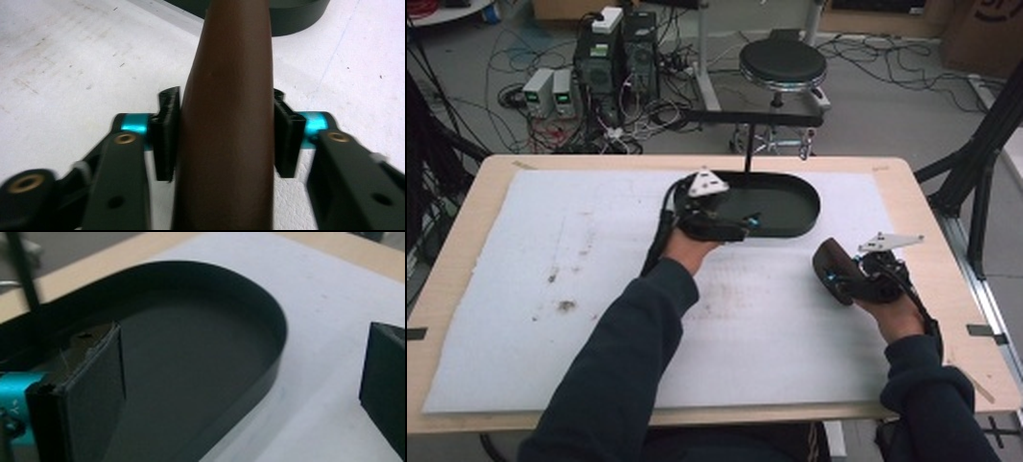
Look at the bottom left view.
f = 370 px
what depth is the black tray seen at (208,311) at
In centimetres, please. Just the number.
32.1
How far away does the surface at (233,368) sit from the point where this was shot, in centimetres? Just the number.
27.2
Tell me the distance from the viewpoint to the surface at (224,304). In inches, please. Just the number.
12.8
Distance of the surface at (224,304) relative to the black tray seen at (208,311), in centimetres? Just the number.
1.6
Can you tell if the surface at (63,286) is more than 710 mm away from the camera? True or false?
false
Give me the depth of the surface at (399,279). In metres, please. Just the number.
0.403
